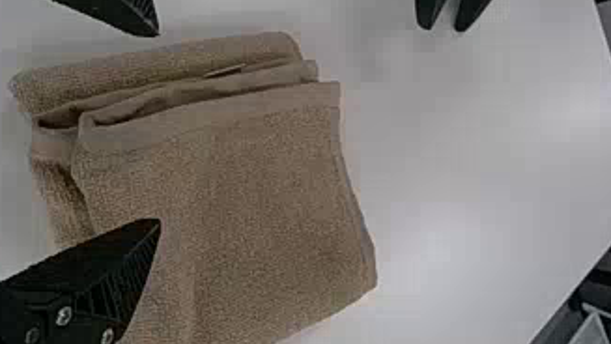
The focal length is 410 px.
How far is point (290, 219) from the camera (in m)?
0.27
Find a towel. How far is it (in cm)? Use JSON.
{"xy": [185, 131], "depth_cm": 23.4}
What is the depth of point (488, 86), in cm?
42.5
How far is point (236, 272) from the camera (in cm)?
25.0
